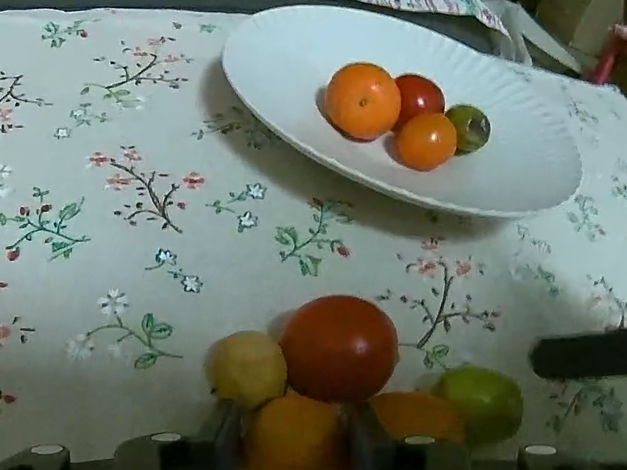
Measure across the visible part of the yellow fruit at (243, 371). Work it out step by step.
Physical size ≈ 2.5 cm
Edges: (211, 385), (283, 355)
Size in pixels = sqrt((283 - 211)^2 + (385 - 355)^2) = 78 px
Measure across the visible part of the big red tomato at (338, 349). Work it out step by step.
Physical size ≈ 4.0 cm
Edges: (280, 349), (398, 349)
Size in pixels = 398 - 280 = 118 px
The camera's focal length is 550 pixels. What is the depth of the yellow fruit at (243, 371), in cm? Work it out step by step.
Depth = focal length * physical size / size in pixels = 550 * 2.5 / 78 = 17.6 cm
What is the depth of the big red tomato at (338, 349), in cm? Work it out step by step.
Depth = focal length * physical size / size in pixels = 550 * 4.0 / 118 = 18.6 cm
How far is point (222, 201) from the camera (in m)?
0.245
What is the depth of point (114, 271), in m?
0.203
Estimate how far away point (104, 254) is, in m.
0.207
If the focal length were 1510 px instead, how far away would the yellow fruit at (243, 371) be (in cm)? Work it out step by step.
Depth = focal length * physical size / size in pixels = 1510 * 2.5 / 78 = 48.4 cm
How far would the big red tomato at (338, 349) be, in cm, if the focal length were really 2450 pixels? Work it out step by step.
Depth = focal length * physical size / size in pixels = 2450 * 4.0 / 118 = 83.1 cm
